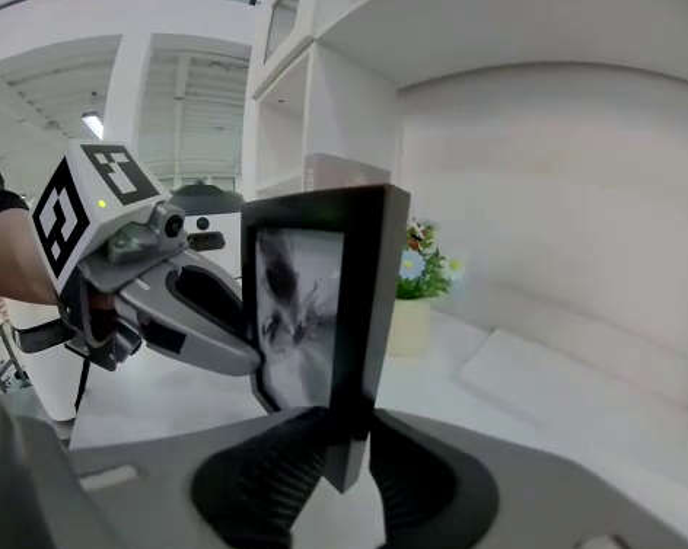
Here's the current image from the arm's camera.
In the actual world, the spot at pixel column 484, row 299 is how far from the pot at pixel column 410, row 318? about 21.3 centimeters
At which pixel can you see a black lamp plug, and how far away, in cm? I'd need a view that shows the black lamp plug, and this one doesn't.
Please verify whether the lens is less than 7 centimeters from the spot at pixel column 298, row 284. nope
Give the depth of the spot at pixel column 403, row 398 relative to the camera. about 20.8 centimeters
